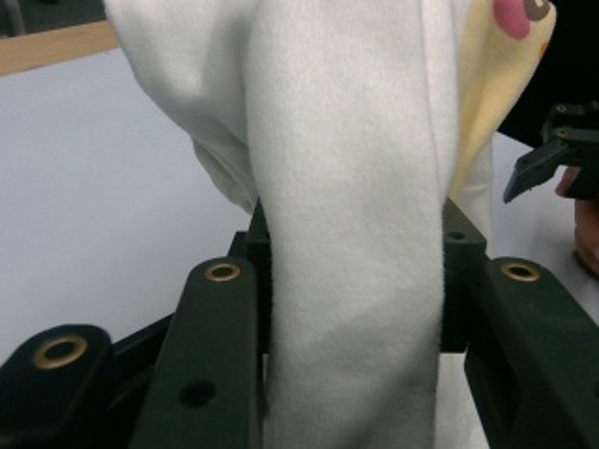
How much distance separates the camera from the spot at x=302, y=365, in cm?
Approximately 7.5 centimetres.
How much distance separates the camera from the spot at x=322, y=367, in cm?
Approximately 7.5 centimetres.
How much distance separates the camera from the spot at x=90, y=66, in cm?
Approximately 36.5 centimetres.
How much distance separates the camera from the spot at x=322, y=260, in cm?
Approximately 7.5 centimetres.
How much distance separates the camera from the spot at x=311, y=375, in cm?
Approximately 7.5 centimetres.
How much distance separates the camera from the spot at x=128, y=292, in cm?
Approximately 21.1 centimetres.
